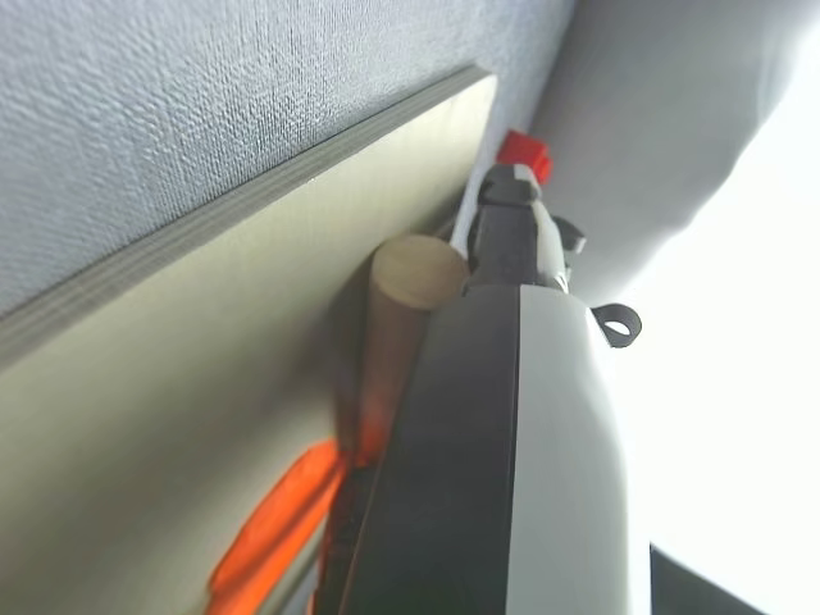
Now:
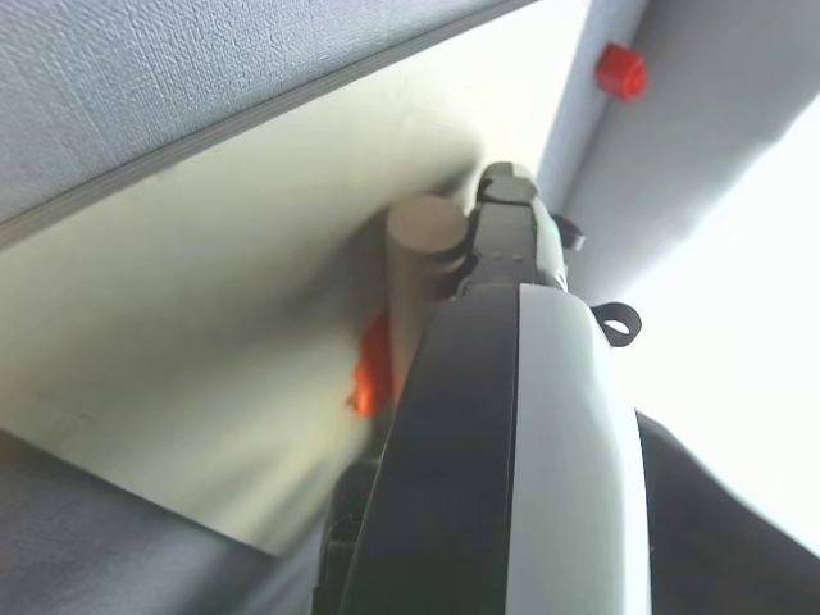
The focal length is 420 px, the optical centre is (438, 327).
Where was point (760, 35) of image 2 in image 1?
[673, 105]
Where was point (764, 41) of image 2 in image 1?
[677, 113]
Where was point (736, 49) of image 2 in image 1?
[646, 121]
